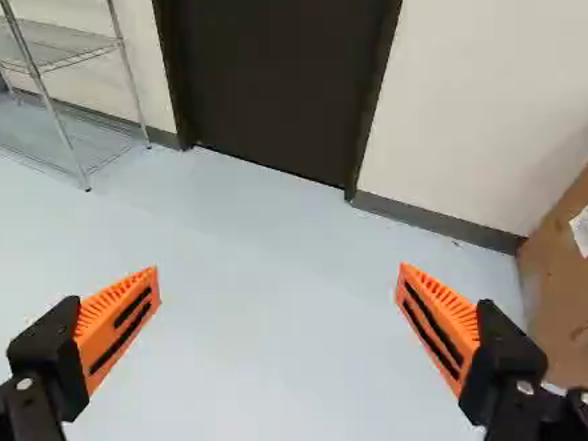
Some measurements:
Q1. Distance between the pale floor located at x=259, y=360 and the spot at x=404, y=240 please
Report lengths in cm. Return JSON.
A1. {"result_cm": 74}

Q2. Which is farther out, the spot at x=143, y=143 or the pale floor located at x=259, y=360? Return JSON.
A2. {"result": "spot at x=143, y=143"}

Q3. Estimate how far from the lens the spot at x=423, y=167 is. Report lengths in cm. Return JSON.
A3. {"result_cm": 123}

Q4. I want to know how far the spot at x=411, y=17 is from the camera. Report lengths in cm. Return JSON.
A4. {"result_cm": 95}

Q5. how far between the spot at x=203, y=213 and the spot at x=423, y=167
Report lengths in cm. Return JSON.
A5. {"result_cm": 90}

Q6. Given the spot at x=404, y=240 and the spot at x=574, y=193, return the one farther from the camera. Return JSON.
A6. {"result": "spot at x=404, y=240"}

